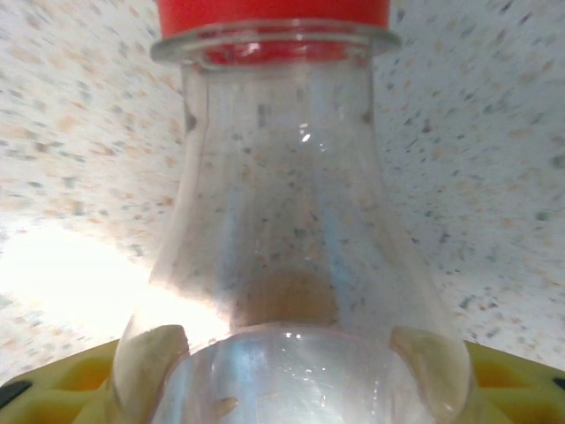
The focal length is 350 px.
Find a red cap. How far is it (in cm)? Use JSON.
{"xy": [179, 15], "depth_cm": 9.2}
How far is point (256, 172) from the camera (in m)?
0.105
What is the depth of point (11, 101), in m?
0.100
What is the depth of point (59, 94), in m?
0.100
